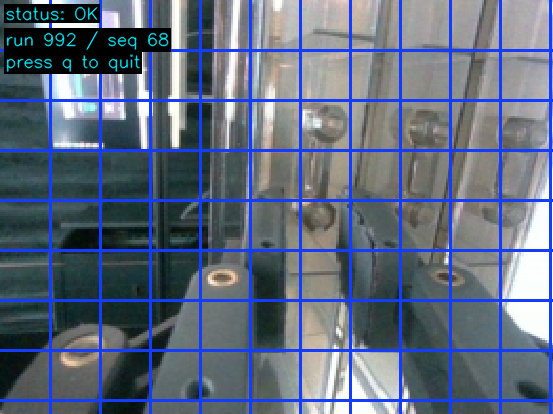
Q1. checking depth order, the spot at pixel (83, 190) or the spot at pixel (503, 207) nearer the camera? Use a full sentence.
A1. Of the spot at pixel (83, 190) and the spot at pixel (503, 207), nearest the camera position is the spot at pixel (503, 207).

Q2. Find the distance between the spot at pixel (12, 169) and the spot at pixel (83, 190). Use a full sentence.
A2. distance from the spot at pixel (12, 169) to the spot at pixel (83, 190) is roughly 31.1 centimeters

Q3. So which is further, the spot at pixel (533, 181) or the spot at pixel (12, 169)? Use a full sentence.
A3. Comparing the spot at pixel (12, 169) and the spot at pixel (533, 181), the more distant object is the spot at pixel (12, 169).

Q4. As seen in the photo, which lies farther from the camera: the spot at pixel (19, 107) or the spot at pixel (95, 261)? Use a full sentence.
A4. Seen from the camera, of the spot at pixel (19, 107) and the spot at pixel (95, 261) the further one is the spot at pixel (19, 107).

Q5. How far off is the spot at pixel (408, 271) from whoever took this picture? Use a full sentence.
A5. Measured from the camera, the spot at pixel (408, 271) is 7.4 centimeters away.

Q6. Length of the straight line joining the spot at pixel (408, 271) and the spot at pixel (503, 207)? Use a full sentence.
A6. Measured point to point, the spot at pixel (408, 271) and the spot at pixel (503, 207) are 7.4 centimeters apart.

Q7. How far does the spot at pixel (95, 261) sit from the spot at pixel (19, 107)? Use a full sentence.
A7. The straight-line distance between the spot at pixel (19, 107) and the spot at pixel (95, 261) is 96.3 centimeters.

